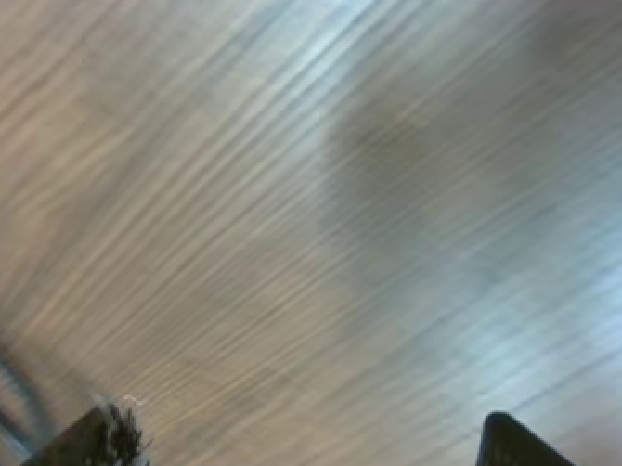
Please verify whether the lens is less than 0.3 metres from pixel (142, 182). Yes.
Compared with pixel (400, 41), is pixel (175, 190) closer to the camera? No.
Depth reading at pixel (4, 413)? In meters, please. 0.262
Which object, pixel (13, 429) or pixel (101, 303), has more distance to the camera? pixel (13, 429)
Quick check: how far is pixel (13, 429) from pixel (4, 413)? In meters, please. 0.009
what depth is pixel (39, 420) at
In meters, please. 0.258
